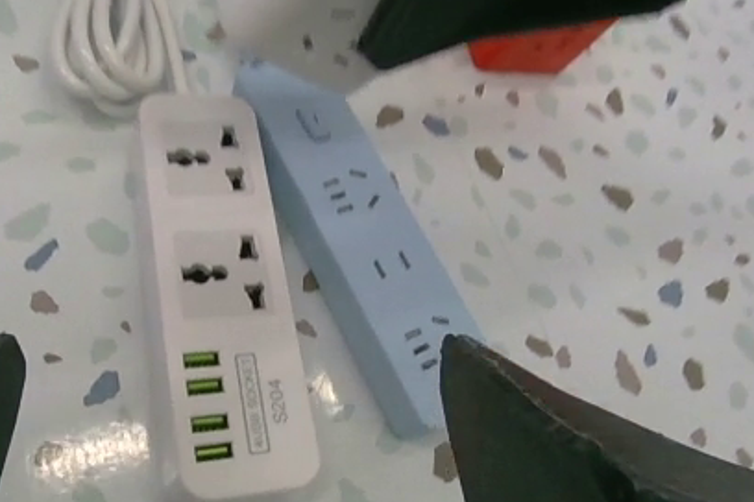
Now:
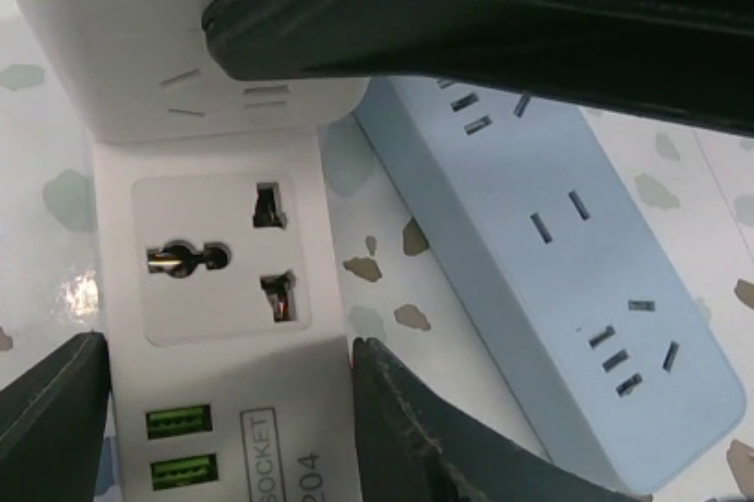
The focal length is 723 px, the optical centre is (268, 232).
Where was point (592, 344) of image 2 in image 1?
[407, 337]
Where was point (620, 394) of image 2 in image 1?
[423, 368]
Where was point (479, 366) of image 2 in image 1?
[346, 363]
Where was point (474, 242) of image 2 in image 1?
[338, 274]
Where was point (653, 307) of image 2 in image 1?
[447, 321]
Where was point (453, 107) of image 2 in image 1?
[331, 198]
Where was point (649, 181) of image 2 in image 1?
[469, 267]
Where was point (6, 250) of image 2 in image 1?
[61, 257]
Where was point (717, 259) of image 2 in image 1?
[514, 320]
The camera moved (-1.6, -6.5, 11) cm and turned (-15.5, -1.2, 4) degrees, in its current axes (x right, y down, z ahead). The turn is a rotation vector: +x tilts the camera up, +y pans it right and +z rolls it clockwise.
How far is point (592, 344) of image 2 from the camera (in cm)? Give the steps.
Match in image 1: (407, 337)
Lens distortion: small
Corrected for the turn = (407, 337) rotated by (15.5, 1.2, -4) degrees = (423, 130)
Shift in y = 130 - 344 = -214 px
Pixels from centre = 130 - 232 = -102 px
Depth = (focal length × move down - pixels from centre × move ahead) / shift = (723 × (-6.5) - (-102) × 11) / (-214) = (-4699.5 - (-1122)) / (-214) = -3577.5 / (-214) = 16.7 cm
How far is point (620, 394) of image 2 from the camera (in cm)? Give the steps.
Match in image 1: (423, 368)
Lens distortion: small
Corrected for the turn = (423, 368) rotated by (15.5, 1.2, -4) degrees = (439, 159)
Shift in y = 159 - 394 = -235 px
Pixels from centre = 159 - 232 = -73 px
Depth = (focal length × move down - pixels from centre × move ahead) / shift = (723 × (-6.5) - (-73) × 11) / (-235) = (-4699.5 - (-803)) / (-235) = -3896.5 / (-235) = 16.6 cm
